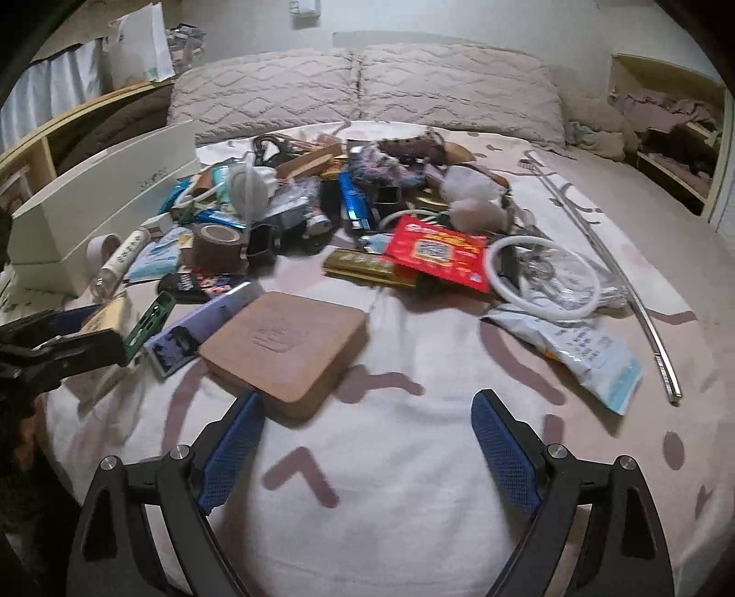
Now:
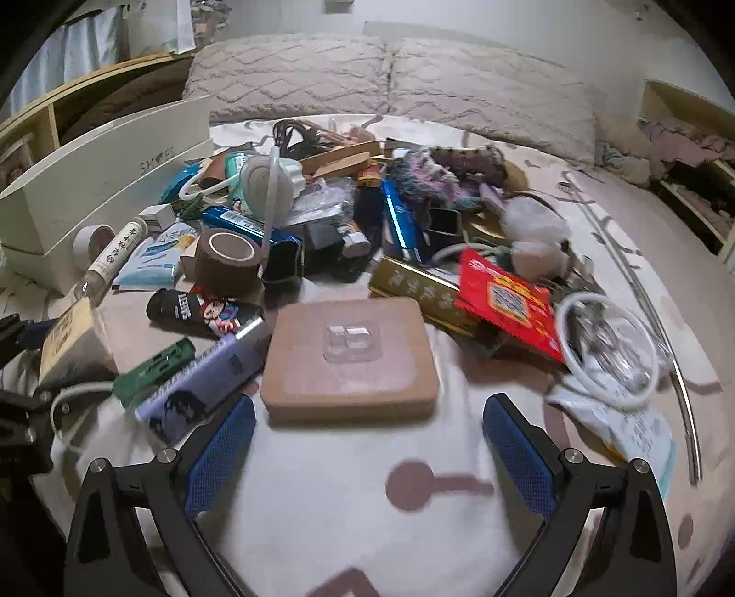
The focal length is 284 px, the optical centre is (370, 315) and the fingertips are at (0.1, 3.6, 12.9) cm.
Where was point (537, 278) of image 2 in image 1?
[475, 231]
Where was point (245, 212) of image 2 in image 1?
[231, 212]
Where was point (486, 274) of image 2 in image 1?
[419, 233]
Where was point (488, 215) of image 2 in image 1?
[432, 189]
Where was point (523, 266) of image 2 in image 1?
[461, 222]
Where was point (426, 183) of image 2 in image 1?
[373, 169]
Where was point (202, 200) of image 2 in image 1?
[194, 206]
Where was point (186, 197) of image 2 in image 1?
[181, 205]
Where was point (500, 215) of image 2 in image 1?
[438, 185]
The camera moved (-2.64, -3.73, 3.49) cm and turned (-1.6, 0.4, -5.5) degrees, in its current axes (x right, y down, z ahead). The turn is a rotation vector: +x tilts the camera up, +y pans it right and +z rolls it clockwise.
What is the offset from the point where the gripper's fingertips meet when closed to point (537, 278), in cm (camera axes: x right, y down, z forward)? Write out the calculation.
Same point in image 1: (475, 231)
Lens distortion: too large to triangulate
Estimated depth ≈ 16.2 cm
Right of the camera ≈ 10.9 cm
Down from the camera ≈ -2.4 cm
From the fingertips = (right, down, depth) − fingertips = (10.9, -2.4, 16.2) − (0.1, 3.6, 12.9) = (10.8, -6.0, 3.3) cm
Is that point where the fingertips would close? no
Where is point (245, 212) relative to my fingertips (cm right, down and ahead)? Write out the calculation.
Same point in image 1: (231, 212)
Lens distortion: too large to triangulate
Estimated depth ≈ 20.3 cm
Right of the camera ≈ -10.1 cm
Down from the camera ≈ -8.3 cm
From the fingertips = (right, down, depth) − fingertips = (-10.1, -8.3, 20.3) − (0.1, 3.6, 12.9) = (-10.2, -11.9, 7.4) cm
Is that point where the fingertips would close? no
